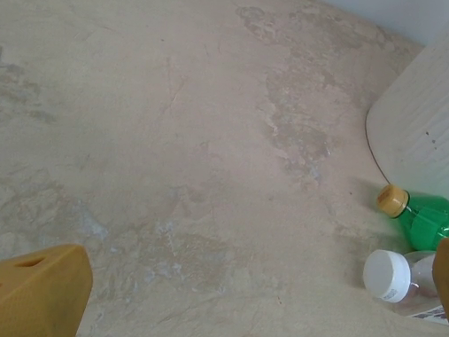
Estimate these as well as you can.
For my lab report, what is the width of the white cap near [386, 268]? Answer in centimeters. No need to be exact. Just the number.

4

What's the length of the vector from the bottle near [429, 219] to the white cap near [386, 268]? Answer in centimeters. No need to be exact. Just the number.

9

